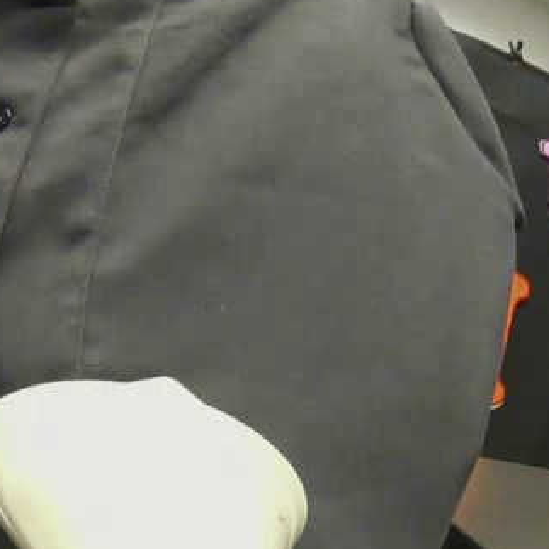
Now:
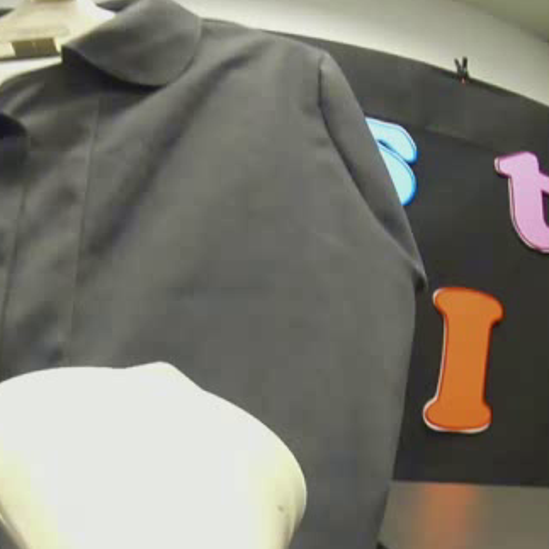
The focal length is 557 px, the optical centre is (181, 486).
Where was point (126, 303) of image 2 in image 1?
[178, 181]
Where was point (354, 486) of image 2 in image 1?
[439, 444]
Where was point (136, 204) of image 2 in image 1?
[201, 81]
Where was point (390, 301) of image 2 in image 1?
[488, 234]
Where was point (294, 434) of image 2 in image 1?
[370, 372]
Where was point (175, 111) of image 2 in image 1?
[255, 4]
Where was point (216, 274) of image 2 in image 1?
[293, 165]
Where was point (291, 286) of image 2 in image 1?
[380, 193]
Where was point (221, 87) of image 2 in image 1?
out of view
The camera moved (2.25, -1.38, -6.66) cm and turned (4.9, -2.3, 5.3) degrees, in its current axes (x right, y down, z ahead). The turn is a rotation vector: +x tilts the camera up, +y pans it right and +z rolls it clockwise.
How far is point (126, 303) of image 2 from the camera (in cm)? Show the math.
In image 1: (178, 181)
Lens distortion: too large to triangulate
Depth ≈ 26.8 cm
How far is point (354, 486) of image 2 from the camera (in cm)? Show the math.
In image 1: (439, 444)
Lens distortion: too large to triangulate
Depth ≈ 27.1 cm
